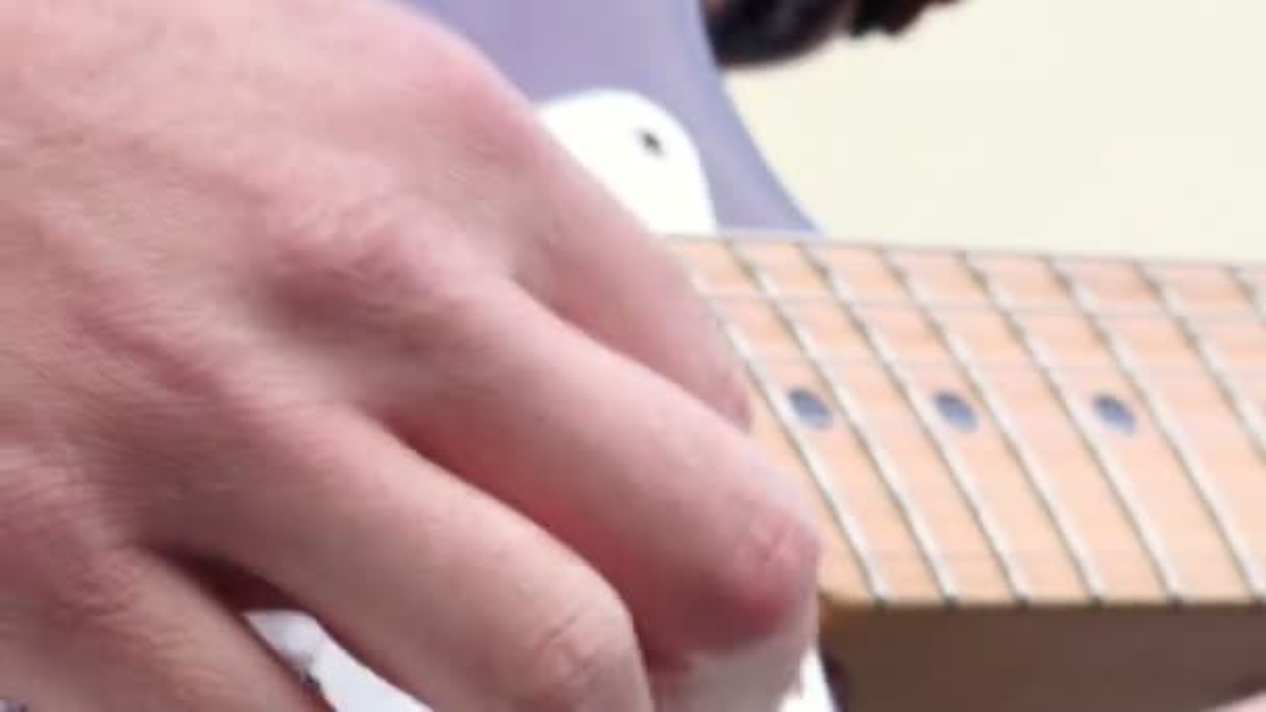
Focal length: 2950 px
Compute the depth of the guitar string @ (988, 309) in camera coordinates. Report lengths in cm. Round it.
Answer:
47cm.
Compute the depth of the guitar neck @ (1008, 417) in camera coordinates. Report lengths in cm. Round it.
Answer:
45cm.
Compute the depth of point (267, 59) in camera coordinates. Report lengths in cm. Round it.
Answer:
33cm.
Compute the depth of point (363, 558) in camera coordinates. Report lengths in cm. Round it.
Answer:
31cm.
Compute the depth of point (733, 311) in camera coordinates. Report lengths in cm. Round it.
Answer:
43cm.
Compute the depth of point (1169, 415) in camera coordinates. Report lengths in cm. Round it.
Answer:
47cm.
